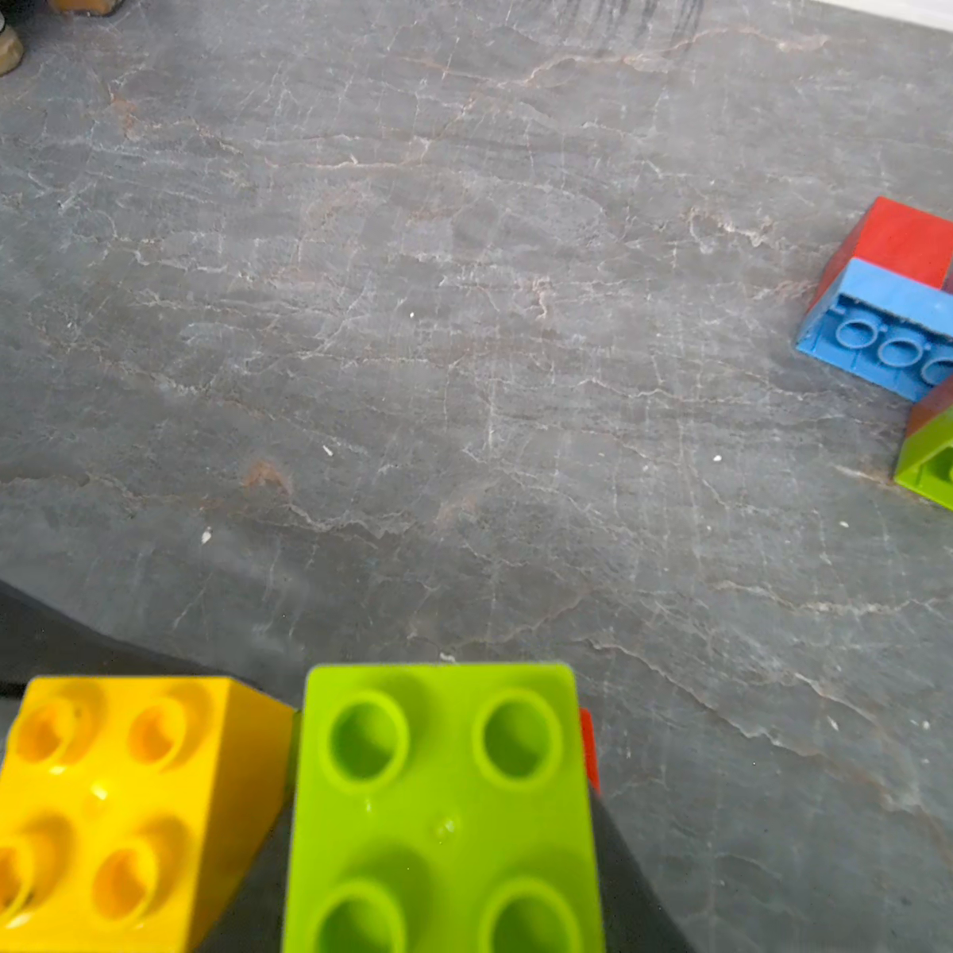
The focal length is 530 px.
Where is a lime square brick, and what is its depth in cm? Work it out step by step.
Location: (441, 848)
Endpoints: (295, 808), (589, 808)
Size in pixels = 589 - 295 = 294 px
Physical size ≈ 3.1 cm
Distance = focal length × physical size / size in pixels = 530 × 3.1 / 294 = 5.6 cm
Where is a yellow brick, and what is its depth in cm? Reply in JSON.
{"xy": [139, 792], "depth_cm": 7.4}
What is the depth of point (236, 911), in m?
0.06
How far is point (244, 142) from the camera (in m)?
0.29
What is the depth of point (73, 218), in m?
0.27
